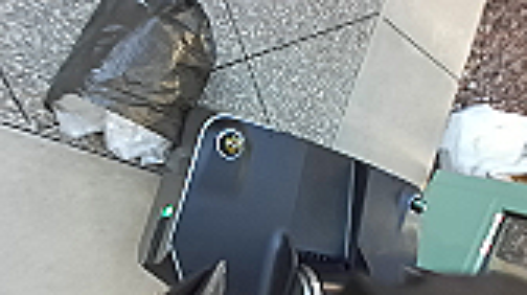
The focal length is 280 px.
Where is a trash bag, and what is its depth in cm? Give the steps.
Position in the image: (136, 70)
Edges: (68, 61), (208, 74)
Span in the image = √((208 - 68)² + (74 - 61)²) = 141 px
True span ≈ 27.3 cm
Distance = focal length × true span / span in the image = 280 × 27.3 / 141 = 54.2 cm
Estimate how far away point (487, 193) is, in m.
1.076
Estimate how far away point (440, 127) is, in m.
1.310
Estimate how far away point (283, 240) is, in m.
0.580
